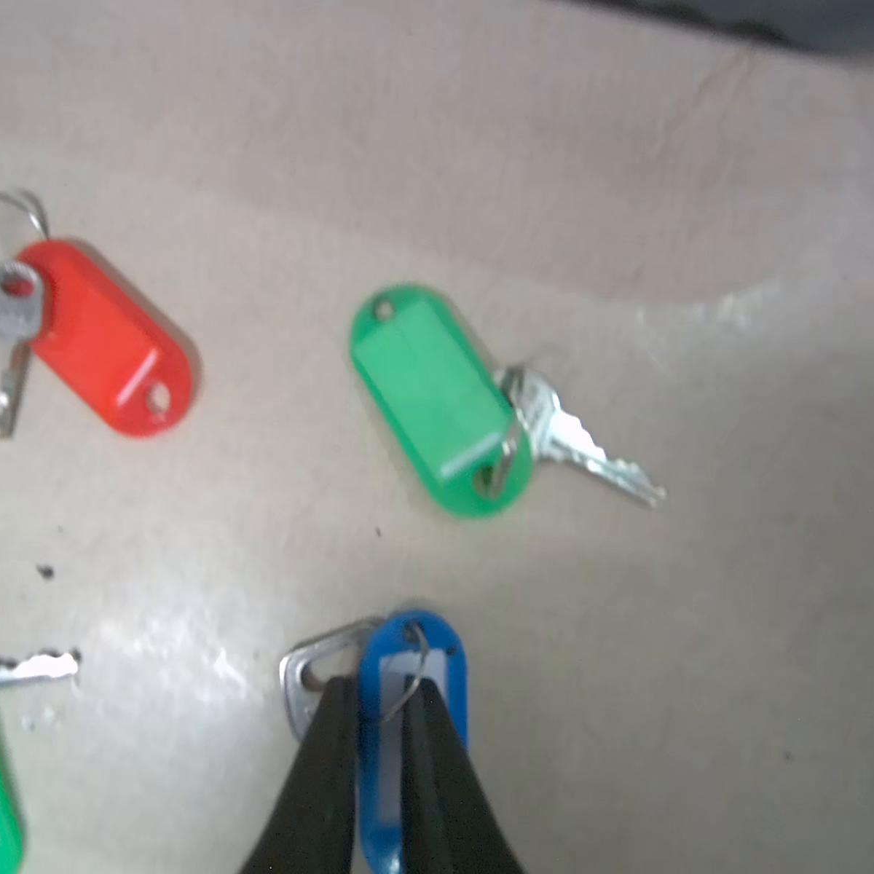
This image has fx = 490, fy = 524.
Query: Under 0.037 meters from my fingertips to the red-tagged key at column 105, row 347? (yes/no)
Result: No.
Query: How much approach distance remains between the fingertips and the silver key at column 13, row 314, in meters? Number only.
Result: 0.041
Query: Tell me the sideways offset of the silver key at column 13, row 314 relative to the end effector. I need it in meters.
Result: left by 0.079
Query: how far left right up down to get on the green-tagged key at column 450, row 416
I need it in meters.
Result: right by 0.013, up by 0.047
Query: vertical offset, wrist-cam image, gripper line to the silver key at column 13, row 314
I need it in meters.
Result: up by 0.062
